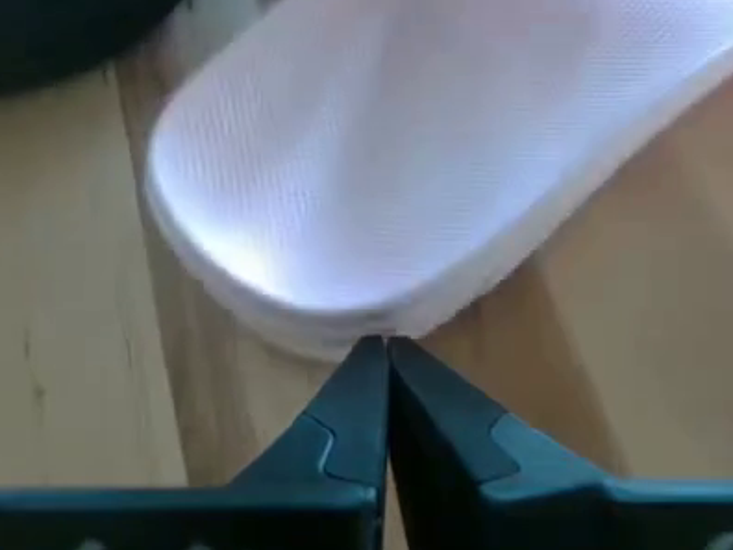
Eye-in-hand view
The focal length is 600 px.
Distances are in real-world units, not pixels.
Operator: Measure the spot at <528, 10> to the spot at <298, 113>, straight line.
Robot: 2.4 in
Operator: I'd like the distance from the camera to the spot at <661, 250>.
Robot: 5.5 in
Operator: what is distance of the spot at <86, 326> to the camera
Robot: 5.4 in
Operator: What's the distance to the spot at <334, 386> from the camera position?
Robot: 3.3 in
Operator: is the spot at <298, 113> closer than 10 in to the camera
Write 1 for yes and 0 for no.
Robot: 1
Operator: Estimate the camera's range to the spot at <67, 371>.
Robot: 5.3 in
